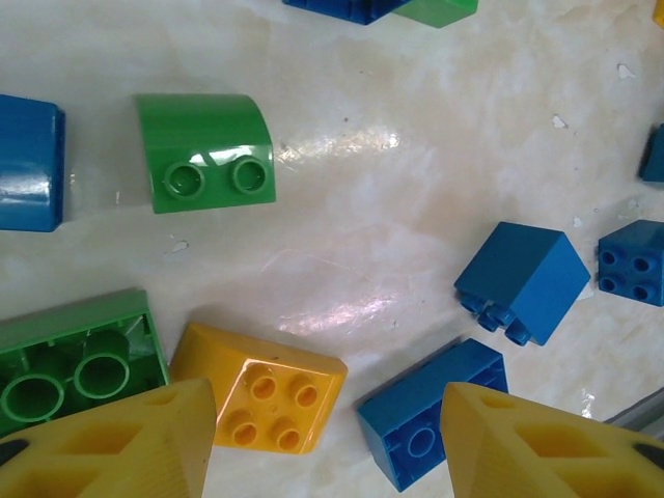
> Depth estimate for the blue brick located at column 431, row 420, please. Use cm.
Maybe 16.5 centimetres.
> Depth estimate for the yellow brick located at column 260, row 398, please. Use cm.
Maybe 12.7 centimetres.
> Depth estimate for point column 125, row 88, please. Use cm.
Maybe 11.5 centimetres.
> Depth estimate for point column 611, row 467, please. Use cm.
Maybe 5.8 centimetres.
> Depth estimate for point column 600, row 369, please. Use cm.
Maybe 25.0 centimetres.
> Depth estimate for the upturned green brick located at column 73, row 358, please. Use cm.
Maybe 11.4 centimetres.
